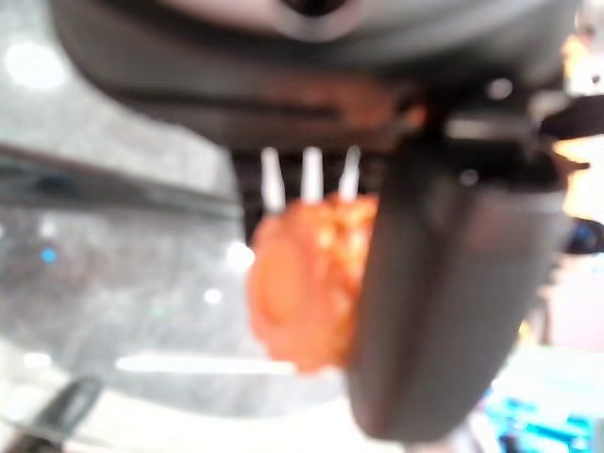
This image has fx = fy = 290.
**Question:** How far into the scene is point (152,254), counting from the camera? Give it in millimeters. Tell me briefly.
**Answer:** The distance from the camera to point (152,254) is 255 mm.

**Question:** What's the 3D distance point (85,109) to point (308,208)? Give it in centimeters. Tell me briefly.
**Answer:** Going straight from point (85,109) to point (308,208) covers 21 cm.

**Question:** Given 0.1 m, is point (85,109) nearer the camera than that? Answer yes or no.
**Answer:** no

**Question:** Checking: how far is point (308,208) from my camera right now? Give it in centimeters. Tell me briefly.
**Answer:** The z-distance from the camera to point (308,208) is 13 cm.

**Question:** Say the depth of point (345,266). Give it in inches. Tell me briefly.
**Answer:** The z-distance from the camera to point (345,266) is 4 in.

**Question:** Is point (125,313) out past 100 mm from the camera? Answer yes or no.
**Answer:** yes

